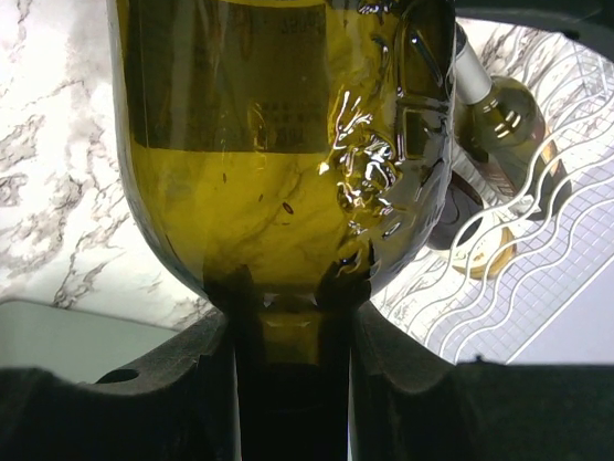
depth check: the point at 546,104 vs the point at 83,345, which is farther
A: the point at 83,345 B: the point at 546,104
B
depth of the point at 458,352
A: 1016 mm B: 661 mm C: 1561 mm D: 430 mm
B
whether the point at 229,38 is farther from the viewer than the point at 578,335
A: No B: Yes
A
